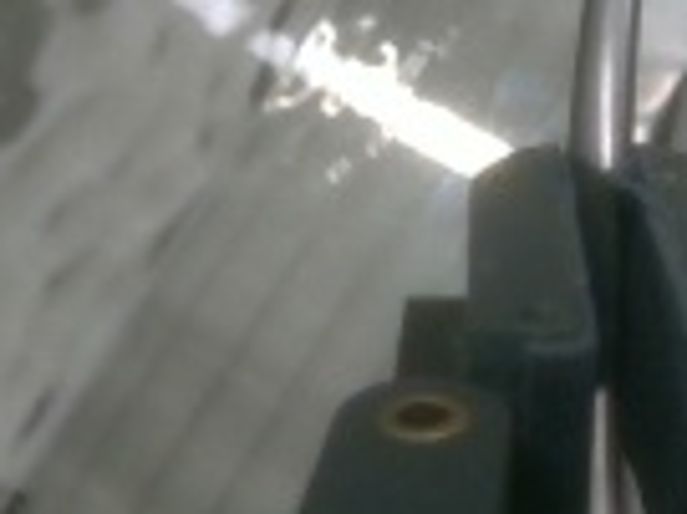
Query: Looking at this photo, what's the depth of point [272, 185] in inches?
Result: 7.1
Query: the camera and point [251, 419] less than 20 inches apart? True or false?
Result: True.
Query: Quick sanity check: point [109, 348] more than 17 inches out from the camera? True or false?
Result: False.
